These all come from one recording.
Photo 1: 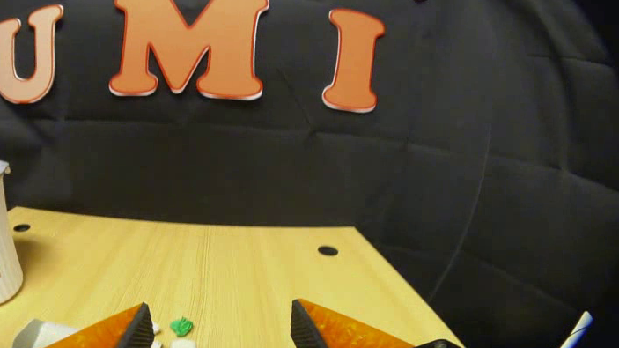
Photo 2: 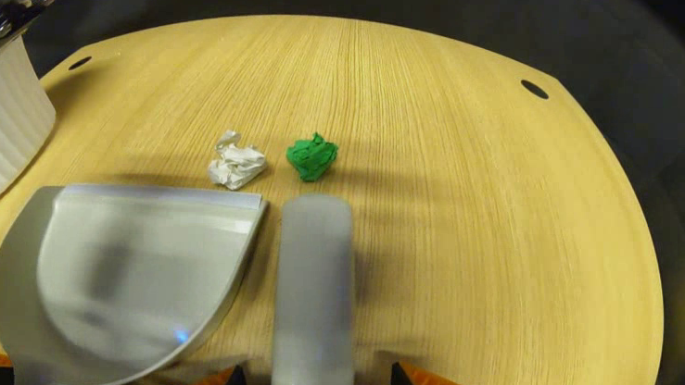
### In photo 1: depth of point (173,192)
69.0cm

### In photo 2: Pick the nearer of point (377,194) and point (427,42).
point (377,194)

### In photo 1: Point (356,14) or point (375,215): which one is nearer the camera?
point (356,14)

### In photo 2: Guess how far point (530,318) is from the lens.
18.0cm

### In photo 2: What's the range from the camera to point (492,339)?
16.8cm

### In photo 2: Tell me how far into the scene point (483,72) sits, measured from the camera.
42.6cm

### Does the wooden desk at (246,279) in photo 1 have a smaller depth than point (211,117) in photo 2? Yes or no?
no

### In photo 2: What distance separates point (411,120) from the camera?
29.7cm

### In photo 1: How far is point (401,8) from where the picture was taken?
74.3cm

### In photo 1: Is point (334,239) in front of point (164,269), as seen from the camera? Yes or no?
no

